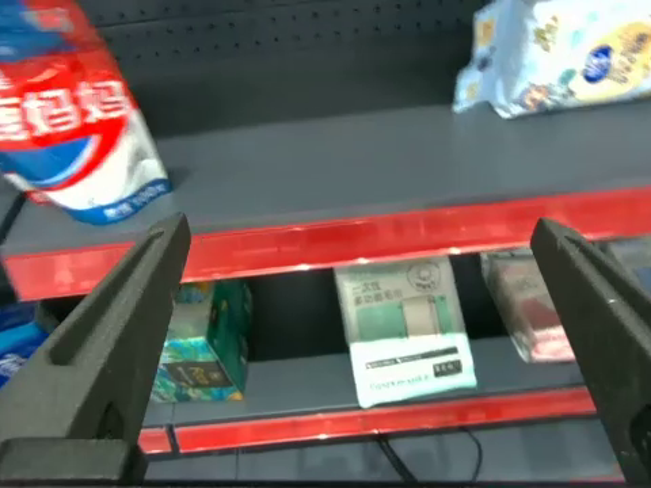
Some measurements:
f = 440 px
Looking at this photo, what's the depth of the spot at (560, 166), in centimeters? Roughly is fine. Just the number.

36

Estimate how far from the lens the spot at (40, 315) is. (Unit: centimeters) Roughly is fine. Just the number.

67

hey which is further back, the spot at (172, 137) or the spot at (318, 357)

spot at (318, 357)

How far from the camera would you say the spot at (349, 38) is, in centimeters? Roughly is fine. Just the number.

55

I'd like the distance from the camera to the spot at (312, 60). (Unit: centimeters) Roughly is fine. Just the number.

54

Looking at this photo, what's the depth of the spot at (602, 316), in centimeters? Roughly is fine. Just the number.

10

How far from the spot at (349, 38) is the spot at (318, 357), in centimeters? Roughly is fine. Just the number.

47

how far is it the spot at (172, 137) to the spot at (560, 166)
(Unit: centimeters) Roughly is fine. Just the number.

36

